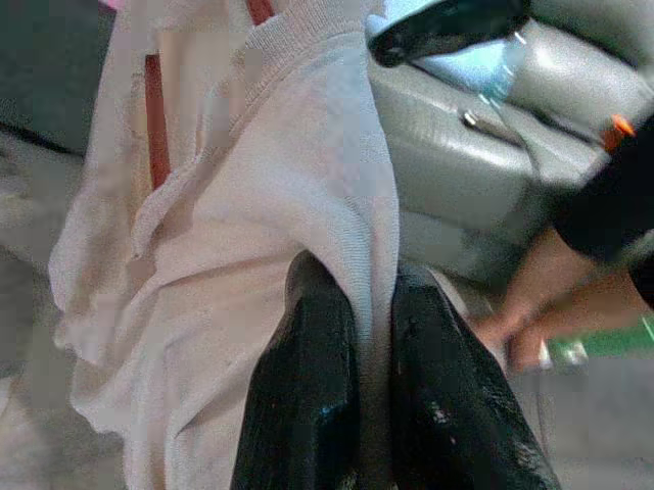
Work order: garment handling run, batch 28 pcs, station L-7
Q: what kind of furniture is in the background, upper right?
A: a grey padded seat or sofa
Q: Is it pixel (524, 323) or the cloth at (285, 204) that's farther from the camera?
A: Pixel (524, 323).
Q: Camera-to-pixel (35, 168) range?
A: 36.5 in.
Q: How big is the depth gap between pixel (593, 251) and pixel (355, 360)?
A: 31.1 in.
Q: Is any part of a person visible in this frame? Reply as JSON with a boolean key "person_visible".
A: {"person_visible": true}
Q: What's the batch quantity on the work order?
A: 28 pcs
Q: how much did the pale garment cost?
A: Can't tell from the photo
